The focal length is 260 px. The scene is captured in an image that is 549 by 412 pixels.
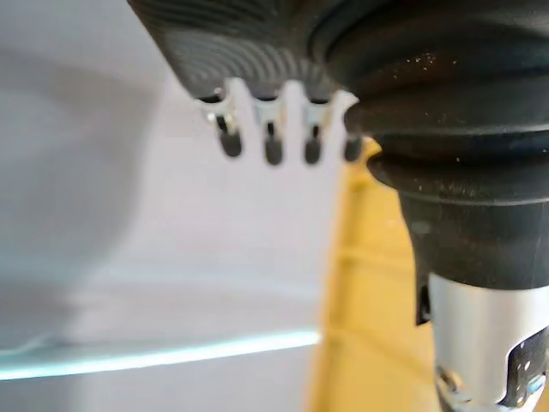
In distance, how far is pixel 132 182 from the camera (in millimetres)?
597

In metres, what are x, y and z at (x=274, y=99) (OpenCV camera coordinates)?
(-0.005, -0.059, 0.135)

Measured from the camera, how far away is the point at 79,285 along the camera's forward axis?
0.552 metres

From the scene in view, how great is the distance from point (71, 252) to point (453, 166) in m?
0.688

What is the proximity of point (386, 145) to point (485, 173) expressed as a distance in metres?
0.028

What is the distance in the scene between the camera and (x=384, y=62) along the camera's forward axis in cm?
6.3

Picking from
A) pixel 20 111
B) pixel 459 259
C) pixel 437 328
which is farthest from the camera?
pixel 20 111

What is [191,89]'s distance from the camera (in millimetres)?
116

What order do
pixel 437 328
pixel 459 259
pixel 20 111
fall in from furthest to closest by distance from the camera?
pixel 20 111, pixel 437 328, pixel 459 259

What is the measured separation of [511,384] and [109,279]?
677 millimetres

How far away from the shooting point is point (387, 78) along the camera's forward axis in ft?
0.213

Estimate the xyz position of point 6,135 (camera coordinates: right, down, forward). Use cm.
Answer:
(-52.6, -14.8, 48.6)

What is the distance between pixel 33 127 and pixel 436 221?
0.704 m

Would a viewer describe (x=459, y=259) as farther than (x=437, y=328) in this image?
No

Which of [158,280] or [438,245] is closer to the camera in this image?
[438,245]

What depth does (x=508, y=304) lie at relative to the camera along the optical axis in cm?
10.7

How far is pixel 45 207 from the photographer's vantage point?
1.704 feet

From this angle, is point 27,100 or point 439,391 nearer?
point 439,391

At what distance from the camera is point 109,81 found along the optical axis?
568 millimetres

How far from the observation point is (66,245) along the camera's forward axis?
53.9 centimetres

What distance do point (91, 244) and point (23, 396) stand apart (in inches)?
12.72

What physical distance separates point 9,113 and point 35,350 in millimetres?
468

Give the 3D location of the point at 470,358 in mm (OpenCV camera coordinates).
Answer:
(103, 80, 142)
